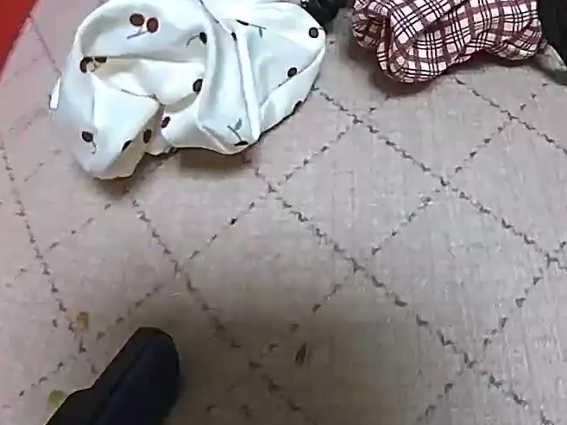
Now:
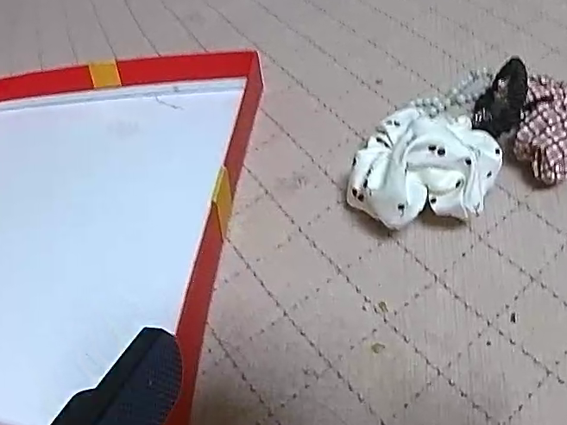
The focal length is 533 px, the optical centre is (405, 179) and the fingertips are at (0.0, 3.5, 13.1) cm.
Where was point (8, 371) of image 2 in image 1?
out of view
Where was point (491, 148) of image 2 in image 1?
[298, 28]
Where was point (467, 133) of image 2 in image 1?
[248, 4]
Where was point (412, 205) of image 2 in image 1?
[110, 133]
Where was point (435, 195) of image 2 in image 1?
[169, 112]
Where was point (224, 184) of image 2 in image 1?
out of view
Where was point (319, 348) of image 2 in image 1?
out of view
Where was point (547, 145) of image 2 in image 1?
[393, 7]
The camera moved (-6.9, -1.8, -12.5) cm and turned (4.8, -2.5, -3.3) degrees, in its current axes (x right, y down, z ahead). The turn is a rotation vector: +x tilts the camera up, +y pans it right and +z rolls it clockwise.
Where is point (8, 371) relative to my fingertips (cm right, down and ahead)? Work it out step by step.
In image 1: out of view, so can't triangulate
Depth by eye: about 19.8 cm
Right of the camera: about -19.9 cm
Down from the camera: about 9.6 cm
From the fingertips = (right, down, depth) - fingertips = (-19.9, 9.6, 19.8) - (0.0, 3.5, 13.1) = (-19.9, 6.1, 6.7) cm
Between the fingers? no
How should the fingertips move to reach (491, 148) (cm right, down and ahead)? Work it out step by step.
In image 1: (298, 28)
Lens distortion: small
Corrected for the turn = (298, 28) rotated by (-4.8, 2.5, 3.3) degrees = (331, 71)
Parallax in x = 331 - 491 = -160 px
Pixels from centre = 331 - 405 = -74 px
Depth = (focal length * move right - pixels from centre * move ahead) / parallax = (533 * (-6.9) - (-74) * (-12.5)) / (-160) = (-3677.7 - 925) / (-160) = -4602.7 / (-160) = 28.8 cm
Right of the camera = (x - centre x) * depth / focal length = (491 - 405) * 28.8 / 533 = 4.6 cm
Down from the camera = (y - centre y) * depth / focal length = (148 - 179) * 28.8 / 533 = -1.7 cm
From the fingertips = (right, down, depth) - fingertips = (4.6, -1.7, 28.8) - (0.0, 3.5, 13.1) = (4.6, -5.2, 15.7) cm
Between the fingers? no
